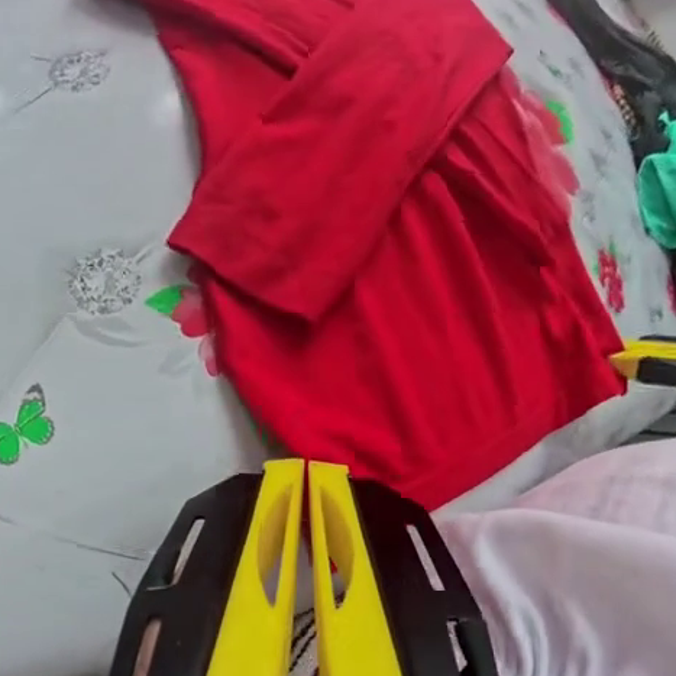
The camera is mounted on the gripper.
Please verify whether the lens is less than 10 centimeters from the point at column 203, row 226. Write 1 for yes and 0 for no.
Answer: 0
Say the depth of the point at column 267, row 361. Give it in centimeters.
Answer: 18.9
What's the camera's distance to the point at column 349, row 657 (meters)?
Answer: 0.055
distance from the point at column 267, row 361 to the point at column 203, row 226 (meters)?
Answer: 0.069
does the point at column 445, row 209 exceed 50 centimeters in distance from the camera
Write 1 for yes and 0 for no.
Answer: 0
